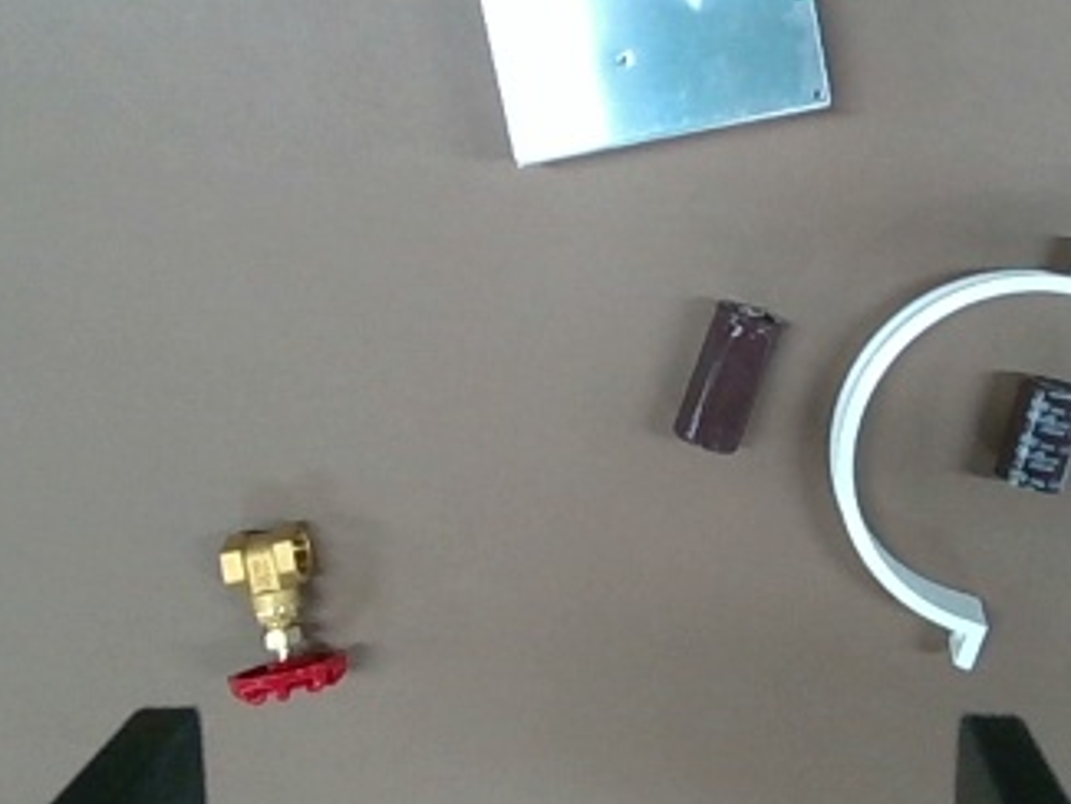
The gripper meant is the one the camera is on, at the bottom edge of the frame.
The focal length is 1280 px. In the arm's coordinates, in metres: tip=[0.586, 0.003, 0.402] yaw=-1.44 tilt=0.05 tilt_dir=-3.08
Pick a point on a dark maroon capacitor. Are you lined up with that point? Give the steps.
Dark maroon capacitor: pixel (726, 383)
Where the gripper would land: (640, 312)
Gap right in the image ~ 0.037 m
Gap up in the image ~ -0.028 m
Image right, in the arm's axes = (cos(yaw), sin(yaw)) = (cos(-1.44), sin(-1.44)) = (0.130, -0.991)
Image up, in the arm's axes = (-sin(yaw), cos(yaw)) = (0.991, 0.130)
Move = gap right * image right + gap up * image up = 0.037 * (0.130, -0.991) + (-0.028) * (0.991, 0.130) = (-0.023, -0.040) m
Target = tip + move = (0.586, 0.003) + (-0.023, -0.040) = (0.563, -0.037) m
Length of the move = sqrt((-0.023)**2 + (-0.040)**2) = 0.046 m
Lined up (within 0.02 m)? 0.046 >= 0.02, so no
